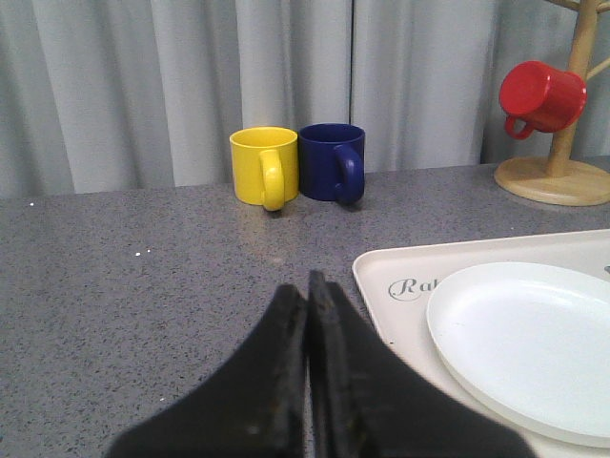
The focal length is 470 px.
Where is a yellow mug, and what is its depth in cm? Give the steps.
Pixel: (263, 152)
Edge pixels: (233, 170), (297, 167)
Size in the image = √((297 − 233)² + (170 − 167)²) = 64 px
Real size ≈ 8.4 cm
Distance from the camera = focal length × real size ÷ size in the image = 470 × 8.4 ÷ 64 = 61.7 cm
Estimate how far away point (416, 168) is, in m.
0.71
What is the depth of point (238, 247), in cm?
51.2
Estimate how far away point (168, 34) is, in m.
0.59
